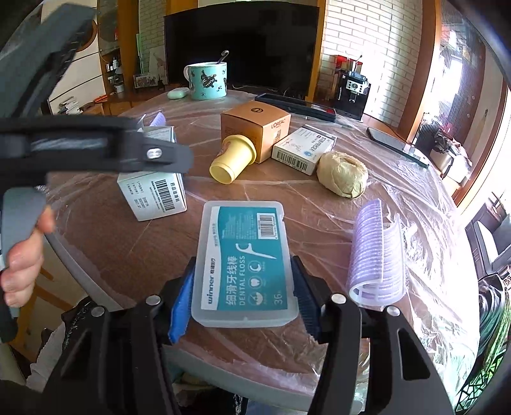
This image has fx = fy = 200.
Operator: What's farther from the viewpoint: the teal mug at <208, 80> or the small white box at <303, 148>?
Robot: the teal mug
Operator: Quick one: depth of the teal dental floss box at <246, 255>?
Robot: 10.5 centimeters
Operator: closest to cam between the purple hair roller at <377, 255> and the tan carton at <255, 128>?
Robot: the purple hair roller
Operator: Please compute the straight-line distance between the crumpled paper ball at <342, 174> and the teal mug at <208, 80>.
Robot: 32.4 centimeters
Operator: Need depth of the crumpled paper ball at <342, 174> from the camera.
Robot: 16.4 centimeters
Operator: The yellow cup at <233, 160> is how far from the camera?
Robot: 16.7 centimeters
